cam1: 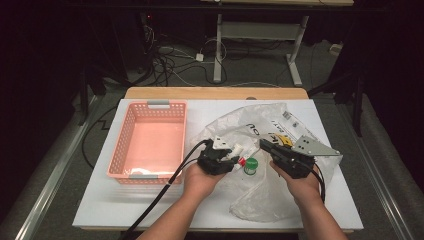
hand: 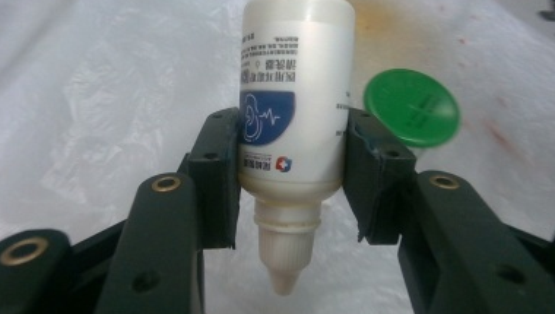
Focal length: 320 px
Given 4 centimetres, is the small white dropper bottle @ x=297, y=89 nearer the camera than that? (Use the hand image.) no
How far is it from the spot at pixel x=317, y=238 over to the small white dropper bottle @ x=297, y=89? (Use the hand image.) ~8.4 centimetres
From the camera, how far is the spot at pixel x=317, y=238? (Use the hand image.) ~14.8 centimetres
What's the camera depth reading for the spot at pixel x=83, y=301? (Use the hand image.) ~6.0 centimetres
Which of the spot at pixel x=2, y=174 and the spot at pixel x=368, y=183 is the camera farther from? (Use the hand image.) the spot at pixel x=2, y=174
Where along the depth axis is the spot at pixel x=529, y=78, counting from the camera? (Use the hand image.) ~22.6 centimetres
